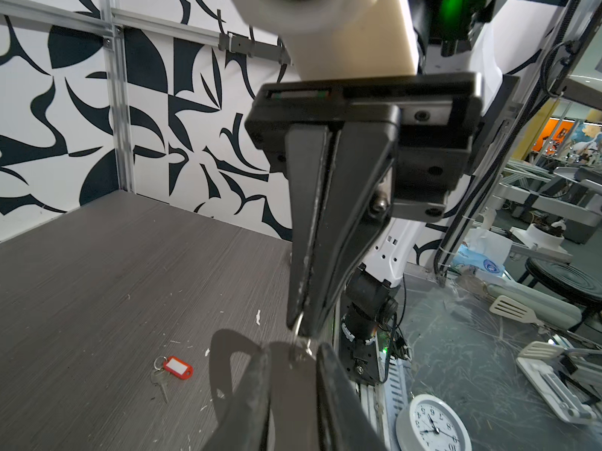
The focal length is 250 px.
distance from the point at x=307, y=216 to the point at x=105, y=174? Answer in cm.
Around 90.0 centimetres, point to point.
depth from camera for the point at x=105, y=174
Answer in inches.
29.5 inches from the camera.
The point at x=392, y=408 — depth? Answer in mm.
That's 416 millimetres.
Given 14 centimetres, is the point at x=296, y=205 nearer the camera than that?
Yep
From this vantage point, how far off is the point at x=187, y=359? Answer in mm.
Around 405 millimetres.
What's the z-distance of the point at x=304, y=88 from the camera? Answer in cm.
Approximately 11.7 centimetres.
